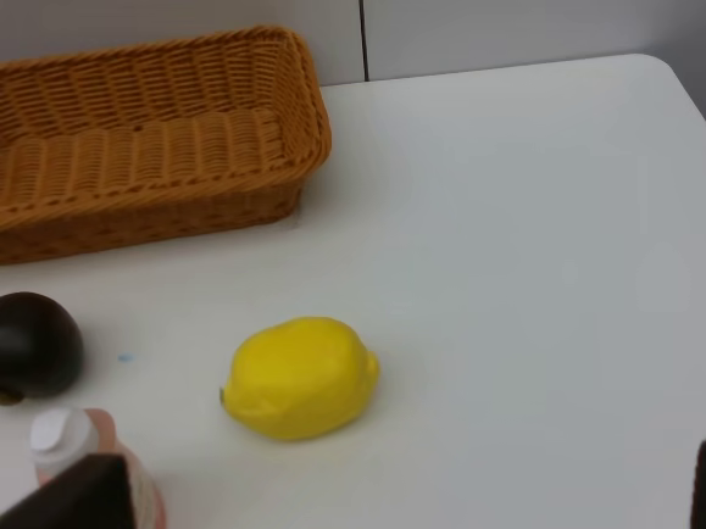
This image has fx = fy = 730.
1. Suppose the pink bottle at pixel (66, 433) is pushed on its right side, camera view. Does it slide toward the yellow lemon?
no
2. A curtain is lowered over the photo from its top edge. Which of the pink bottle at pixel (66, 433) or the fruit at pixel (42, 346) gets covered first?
the fruit
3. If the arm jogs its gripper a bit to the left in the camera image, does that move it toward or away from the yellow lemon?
toward
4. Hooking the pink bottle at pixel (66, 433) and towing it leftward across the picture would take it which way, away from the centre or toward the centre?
away from the centre
